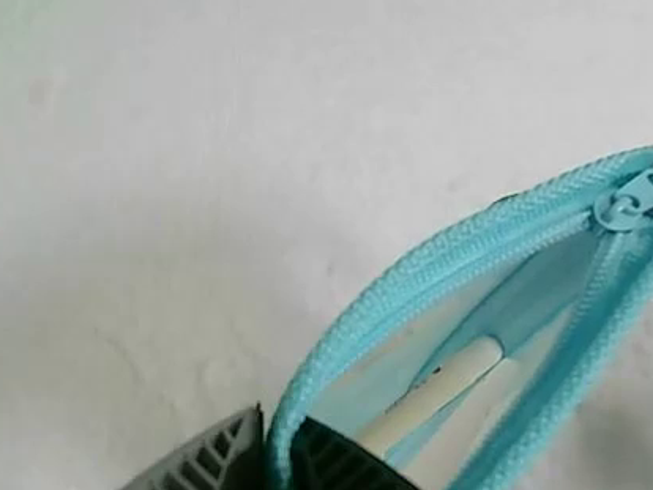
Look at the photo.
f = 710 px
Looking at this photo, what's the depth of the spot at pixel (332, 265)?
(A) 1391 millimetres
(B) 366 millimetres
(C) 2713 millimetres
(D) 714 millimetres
B
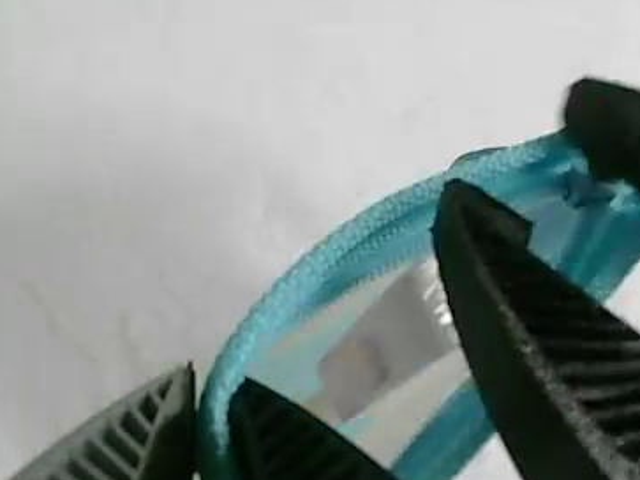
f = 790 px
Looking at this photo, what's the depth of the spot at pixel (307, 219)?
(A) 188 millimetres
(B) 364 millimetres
B
